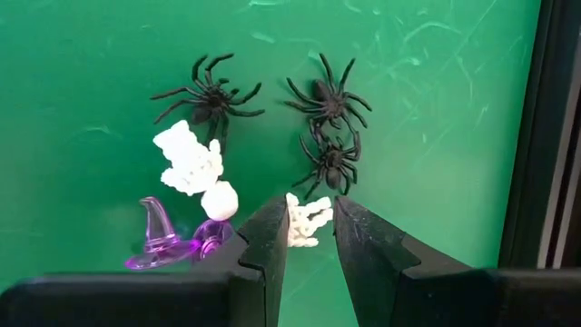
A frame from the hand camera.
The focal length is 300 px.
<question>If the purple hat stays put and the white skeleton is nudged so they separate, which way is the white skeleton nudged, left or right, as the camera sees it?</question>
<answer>right</answer>
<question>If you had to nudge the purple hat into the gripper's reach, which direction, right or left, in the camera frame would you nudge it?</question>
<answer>right</answer>
